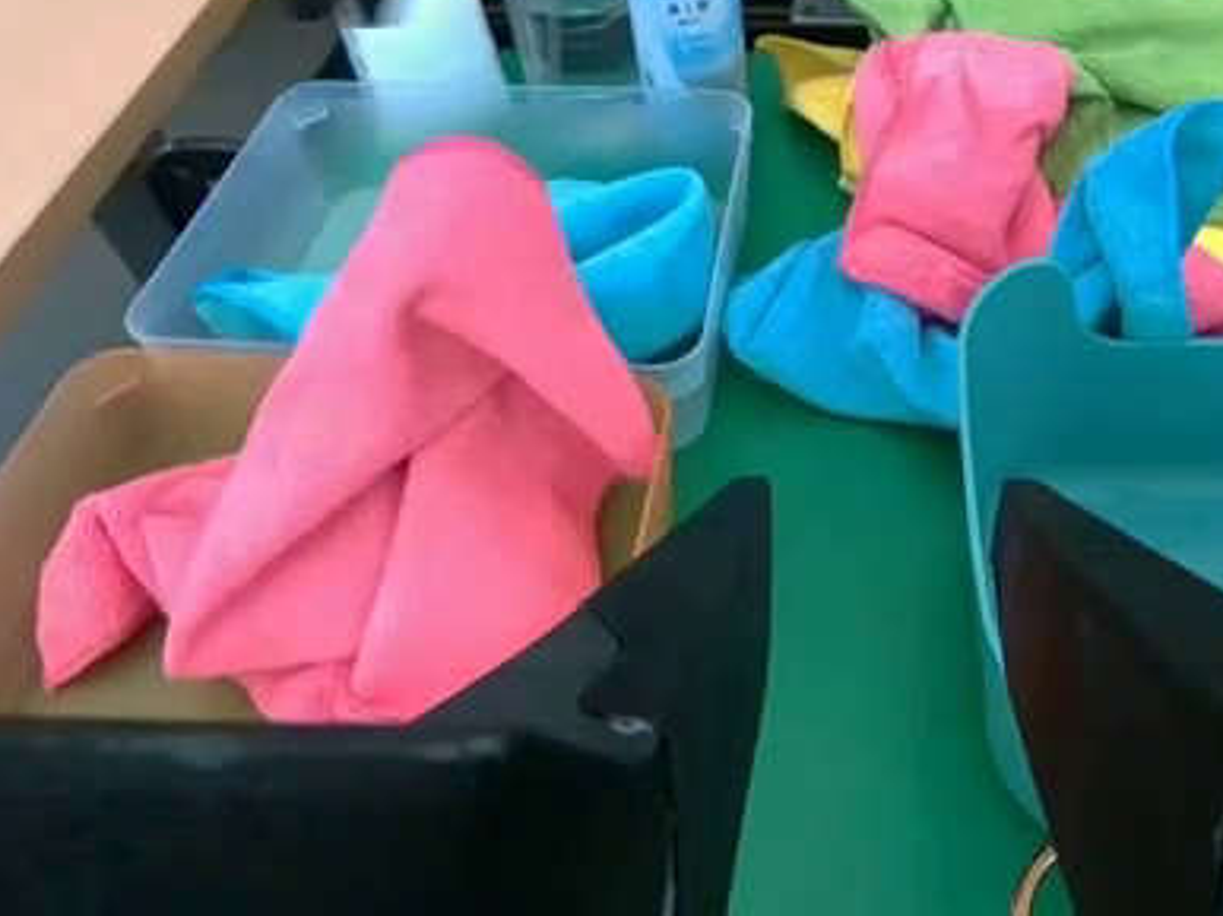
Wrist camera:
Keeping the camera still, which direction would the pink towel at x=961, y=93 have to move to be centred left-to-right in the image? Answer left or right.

left

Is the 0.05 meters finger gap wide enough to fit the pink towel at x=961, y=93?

no

